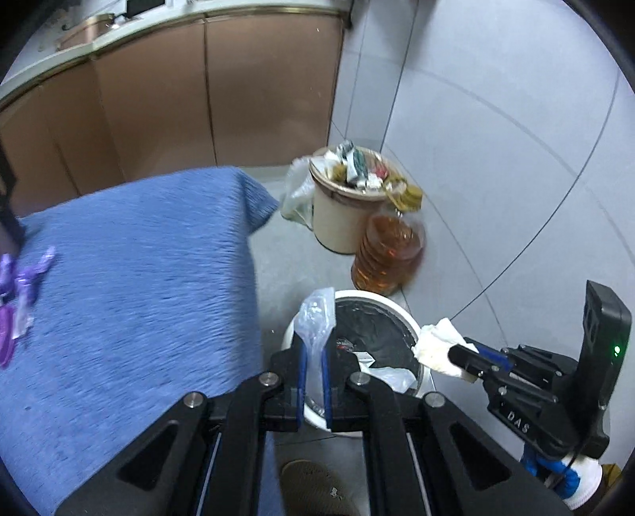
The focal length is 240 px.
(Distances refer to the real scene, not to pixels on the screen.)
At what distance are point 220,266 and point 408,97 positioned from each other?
0.698m

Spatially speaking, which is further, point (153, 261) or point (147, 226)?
point (147, 226)

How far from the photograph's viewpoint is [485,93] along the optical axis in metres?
0.293

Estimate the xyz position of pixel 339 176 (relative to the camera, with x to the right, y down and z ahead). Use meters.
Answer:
(0.072, -0.262, 0.668)

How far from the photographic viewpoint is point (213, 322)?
6.31 inches

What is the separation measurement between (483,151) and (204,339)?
531 millimetres

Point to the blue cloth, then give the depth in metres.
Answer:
(139,278), 0.174 metres

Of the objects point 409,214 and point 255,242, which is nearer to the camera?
point 409,214

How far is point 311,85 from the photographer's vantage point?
68.6 centimetres

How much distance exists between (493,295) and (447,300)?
0.155 metres

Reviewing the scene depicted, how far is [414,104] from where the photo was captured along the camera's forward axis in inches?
20.69

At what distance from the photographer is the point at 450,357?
0.593 feet

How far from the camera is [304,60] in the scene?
1.983 feet

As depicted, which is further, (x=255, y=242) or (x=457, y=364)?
(x=255, y=242)

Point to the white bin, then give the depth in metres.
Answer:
(397, 308), 0.413 metres

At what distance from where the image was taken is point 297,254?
0.805m

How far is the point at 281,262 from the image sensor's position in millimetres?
780

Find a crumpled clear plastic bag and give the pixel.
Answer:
(316,318)

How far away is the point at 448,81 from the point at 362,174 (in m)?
0.364

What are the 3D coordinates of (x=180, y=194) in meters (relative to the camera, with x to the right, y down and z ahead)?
(-0.154, -0.084, 0.242)
